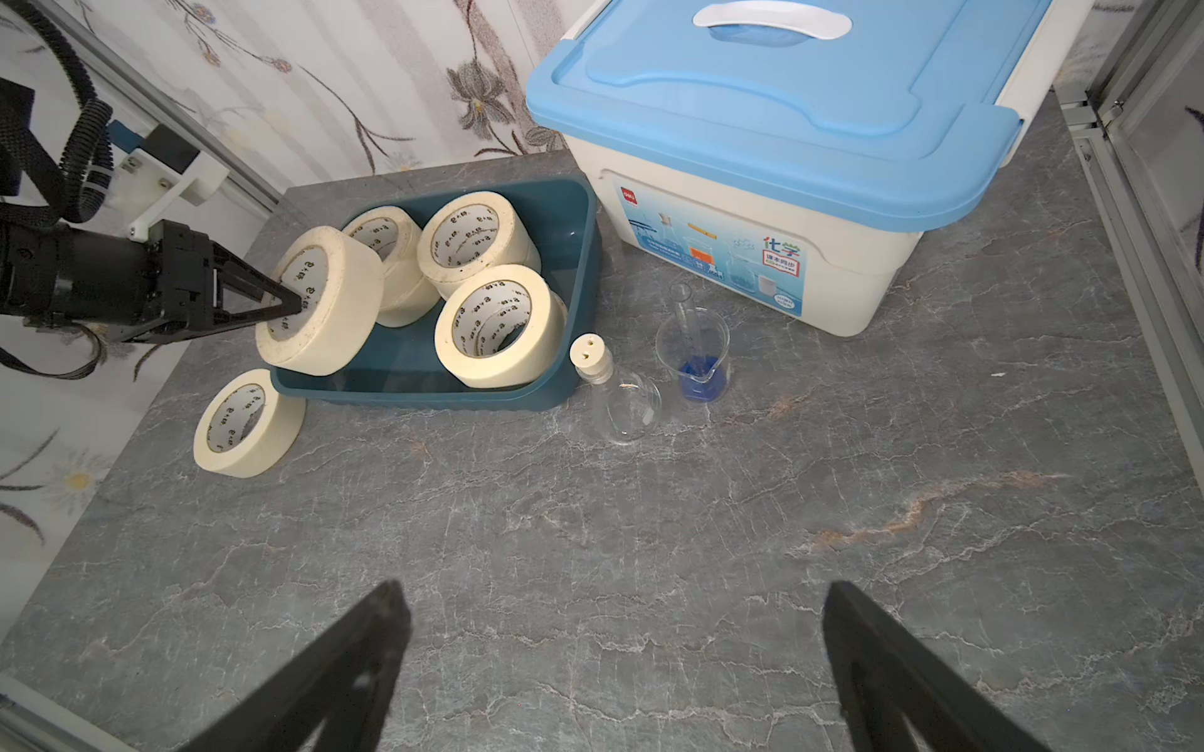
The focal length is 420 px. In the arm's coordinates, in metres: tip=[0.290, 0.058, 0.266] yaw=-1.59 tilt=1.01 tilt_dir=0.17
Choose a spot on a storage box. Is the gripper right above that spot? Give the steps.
Storage box: at (775, 152)
Going straight down, the gripper lands at: (715, 620)
Offset right in the image ≈ 0.074 m
Offset up in the image ≈ 0.217 m
Image right, in the arm's axes = (cos(yaw), sin(yaw)) = (cos(-1.59), sin(-1.59)) = (-0.019, -1.000)
Image up, in the arm's axes = (-sin(yaw), cos(yaw)) = (1.000, -0.019)
Move = offset right · image right + offset up · image up = 0.074 · (-0.019, -1.000) + 0.217 · (1.000, -0.019) = (0.216, -0.078) m
Goal = tip + move = (0.290, 0.058) + (0.216, -0.078) = (0.506, -0.020) m
Length of the move = √(0.216² + (-0.078)²) = 0.230 m
Lined up (within 0.02 m)? 0.230 ≥ 0.02, so no
